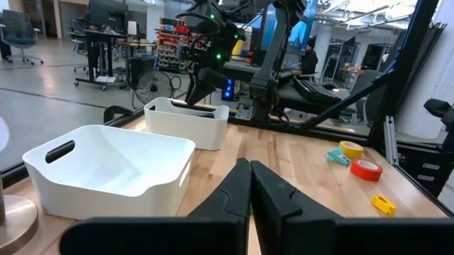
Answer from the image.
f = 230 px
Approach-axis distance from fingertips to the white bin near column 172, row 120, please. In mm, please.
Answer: 392 millimeters.
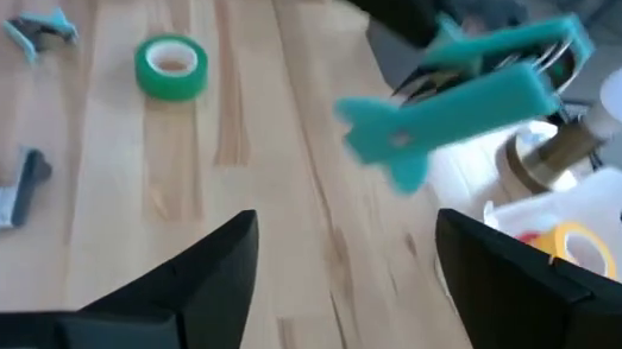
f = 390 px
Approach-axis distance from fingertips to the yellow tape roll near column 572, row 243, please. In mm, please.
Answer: 190 millimeters.
